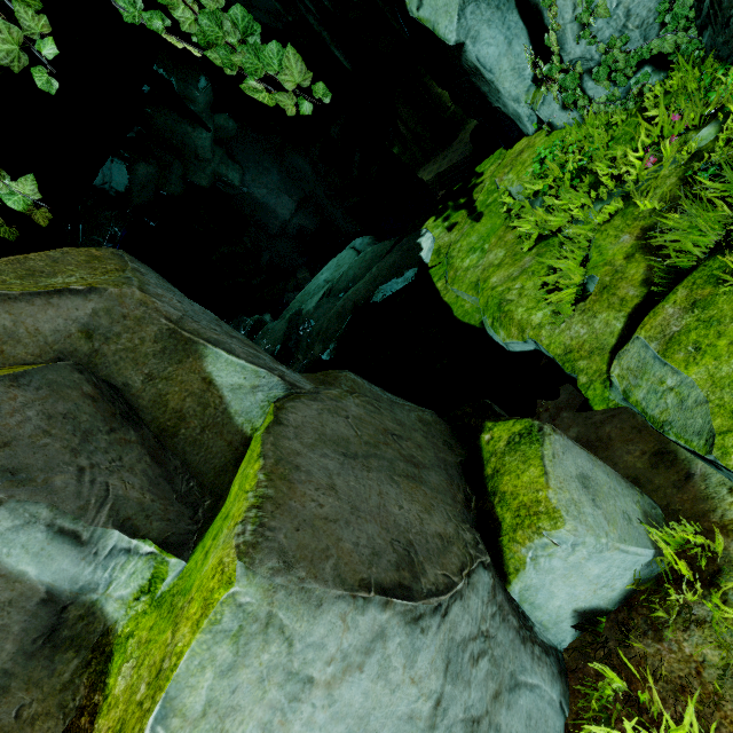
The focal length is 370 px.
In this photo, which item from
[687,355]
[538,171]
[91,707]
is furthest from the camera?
[538,171]

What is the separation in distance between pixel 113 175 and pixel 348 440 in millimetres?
19793

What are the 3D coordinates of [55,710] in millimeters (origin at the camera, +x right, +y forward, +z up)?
(-1153, 1358, -1276)

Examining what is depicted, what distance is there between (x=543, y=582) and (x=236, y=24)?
3801 mm

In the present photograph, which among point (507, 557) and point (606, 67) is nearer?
point (507, 557)

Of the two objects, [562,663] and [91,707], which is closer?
[91,707]

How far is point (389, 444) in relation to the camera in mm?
2729

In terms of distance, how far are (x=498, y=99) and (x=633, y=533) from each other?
22.1 ft

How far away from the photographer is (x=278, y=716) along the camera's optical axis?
117 centimetres

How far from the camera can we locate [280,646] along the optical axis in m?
1.21

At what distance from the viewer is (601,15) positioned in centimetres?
402

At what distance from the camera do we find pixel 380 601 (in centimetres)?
142

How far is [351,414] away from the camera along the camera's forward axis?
2785mm

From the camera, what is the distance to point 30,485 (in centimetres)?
148

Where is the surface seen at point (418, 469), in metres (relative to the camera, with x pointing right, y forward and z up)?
(0.37, 2.63, -0.74)

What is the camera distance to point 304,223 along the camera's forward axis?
23.6 meters

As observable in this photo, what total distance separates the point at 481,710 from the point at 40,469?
228cm

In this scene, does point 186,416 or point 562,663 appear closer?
point 186,416

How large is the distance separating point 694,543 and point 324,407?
2.56m

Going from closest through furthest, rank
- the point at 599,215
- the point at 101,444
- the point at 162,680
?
the point at 162,680, the point at 101,444, the point at 599,215

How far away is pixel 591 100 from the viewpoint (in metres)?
4.91

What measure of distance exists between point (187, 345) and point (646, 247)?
14.9 feet

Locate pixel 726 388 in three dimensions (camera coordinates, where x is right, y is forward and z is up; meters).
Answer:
(2.31, 2.35, -0.14)
